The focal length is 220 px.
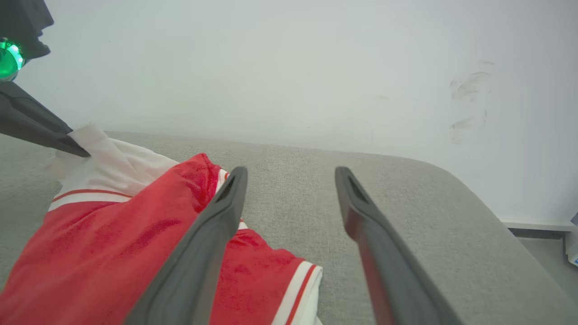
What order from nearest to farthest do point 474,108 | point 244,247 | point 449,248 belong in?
1. point 244,247
2. point 449,248
3. point 474,108

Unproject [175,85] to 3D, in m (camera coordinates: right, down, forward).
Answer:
(-0.284, -0.188, 0.540)

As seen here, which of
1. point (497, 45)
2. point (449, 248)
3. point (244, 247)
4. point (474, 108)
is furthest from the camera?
point (474, 108)

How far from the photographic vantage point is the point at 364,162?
1.274 ft

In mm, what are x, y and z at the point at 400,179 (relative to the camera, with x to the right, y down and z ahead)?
(174, 30, 345)

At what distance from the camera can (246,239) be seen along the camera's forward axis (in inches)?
8.21

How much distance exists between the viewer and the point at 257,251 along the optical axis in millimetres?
201

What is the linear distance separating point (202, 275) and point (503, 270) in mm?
306

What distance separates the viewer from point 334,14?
44.6 centimetres

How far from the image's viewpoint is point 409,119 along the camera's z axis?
21.33 inches

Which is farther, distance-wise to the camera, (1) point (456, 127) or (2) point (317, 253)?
(1) point (456, 127)

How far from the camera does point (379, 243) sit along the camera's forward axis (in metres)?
0.068

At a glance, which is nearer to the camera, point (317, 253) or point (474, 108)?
point (317, 253)

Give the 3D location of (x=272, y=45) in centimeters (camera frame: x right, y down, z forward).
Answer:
(-3.9, -25.4, 48.1)

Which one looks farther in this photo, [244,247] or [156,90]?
[156,90]

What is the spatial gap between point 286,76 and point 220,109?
18.8 centimetres

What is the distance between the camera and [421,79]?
49.5 centimetres

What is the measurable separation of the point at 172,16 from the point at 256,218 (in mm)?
490

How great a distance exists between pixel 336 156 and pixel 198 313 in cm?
36.2

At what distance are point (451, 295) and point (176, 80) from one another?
0.630m

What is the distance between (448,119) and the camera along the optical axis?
53.6cm

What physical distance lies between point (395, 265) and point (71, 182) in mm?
304

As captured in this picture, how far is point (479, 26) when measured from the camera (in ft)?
1.430
